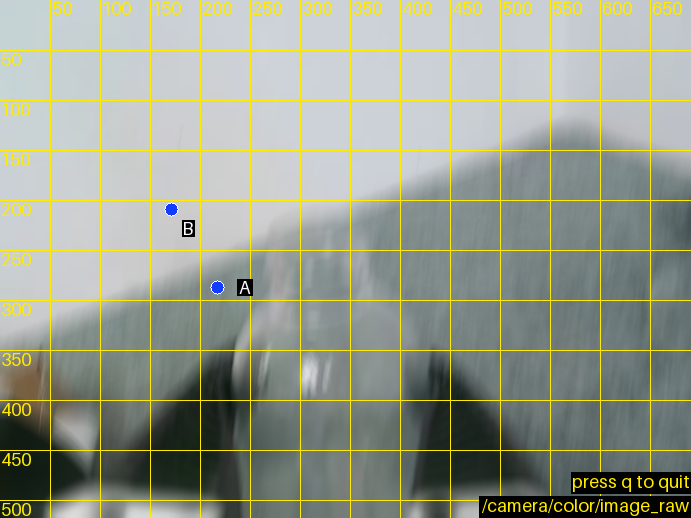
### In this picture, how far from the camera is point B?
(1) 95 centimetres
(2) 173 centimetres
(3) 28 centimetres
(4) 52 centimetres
(4) 52 centimetres

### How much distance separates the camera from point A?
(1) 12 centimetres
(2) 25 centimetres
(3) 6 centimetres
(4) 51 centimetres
(4) 51 centimetres

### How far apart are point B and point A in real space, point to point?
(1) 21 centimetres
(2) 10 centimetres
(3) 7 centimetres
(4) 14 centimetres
(2) 10 centimetres

